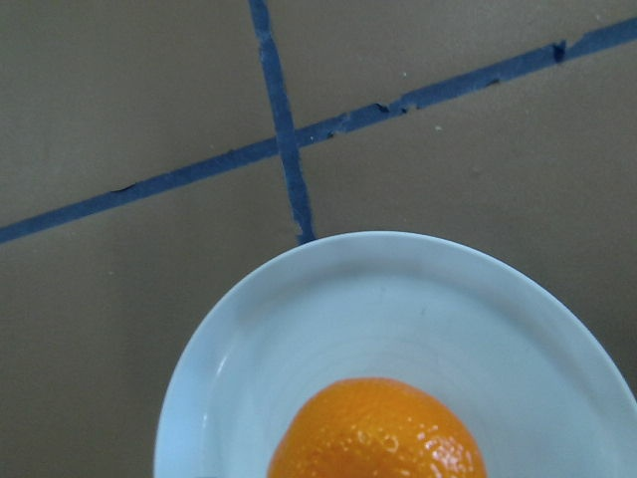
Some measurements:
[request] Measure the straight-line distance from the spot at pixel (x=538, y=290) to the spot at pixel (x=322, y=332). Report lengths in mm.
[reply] 89 millimeters.
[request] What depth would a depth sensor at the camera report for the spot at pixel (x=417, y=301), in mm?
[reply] 192 millimeters.
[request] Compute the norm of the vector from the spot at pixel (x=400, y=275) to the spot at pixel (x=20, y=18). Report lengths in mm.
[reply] 300 millimeters.
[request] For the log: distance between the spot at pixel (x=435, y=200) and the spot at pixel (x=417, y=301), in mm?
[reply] 45 millimeters.
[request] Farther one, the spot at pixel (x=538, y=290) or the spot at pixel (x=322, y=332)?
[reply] The spot at pixel (x=322, y=332).
